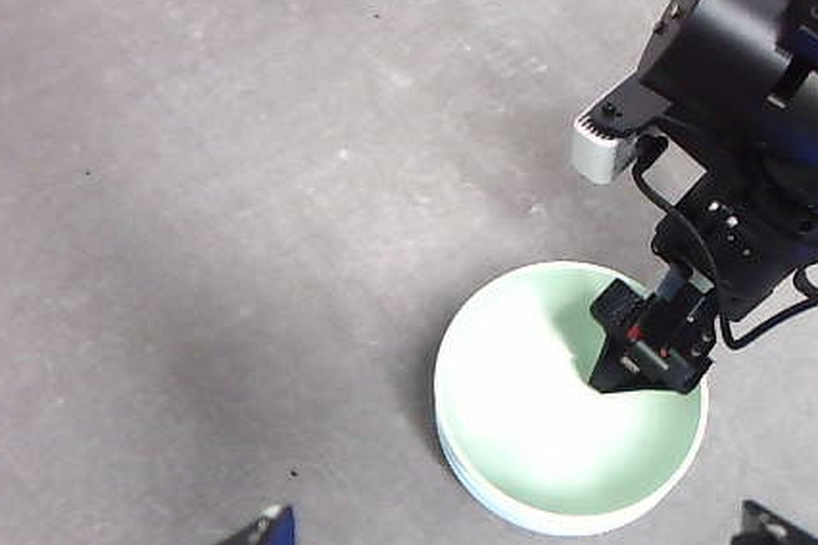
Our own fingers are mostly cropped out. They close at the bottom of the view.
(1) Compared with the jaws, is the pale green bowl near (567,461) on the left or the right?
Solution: Right
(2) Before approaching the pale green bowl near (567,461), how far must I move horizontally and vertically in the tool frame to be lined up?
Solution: Right: 2.9 cm and down: 15.1 cm
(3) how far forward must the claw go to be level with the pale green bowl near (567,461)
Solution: Around 31.8 cm
